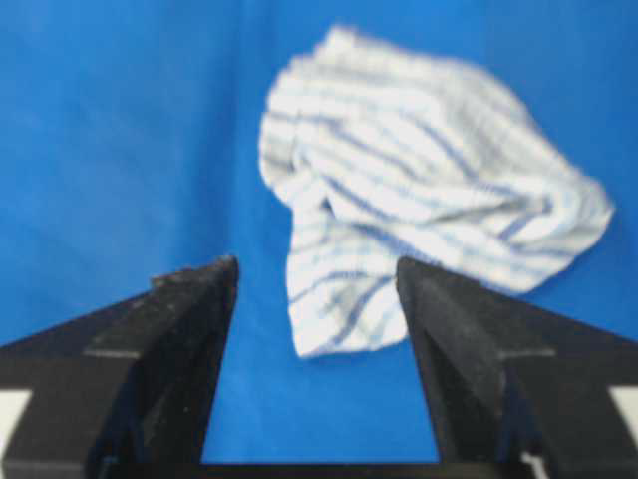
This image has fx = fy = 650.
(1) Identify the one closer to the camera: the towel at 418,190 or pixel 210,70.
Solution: towel at 418,190
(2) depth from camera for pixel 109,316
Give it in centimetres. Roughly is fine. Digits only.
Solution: 11
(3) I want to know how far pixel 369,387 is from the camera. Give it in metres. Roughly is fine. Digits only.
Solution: 0.29
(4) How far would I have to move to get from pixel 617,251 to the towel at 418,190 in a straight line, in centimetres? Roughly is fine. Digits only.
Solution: 10
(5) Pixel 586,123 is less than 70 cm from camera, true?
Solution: Yes.
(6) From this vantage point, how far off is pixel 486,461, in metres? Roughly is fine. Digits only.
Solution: 0.11
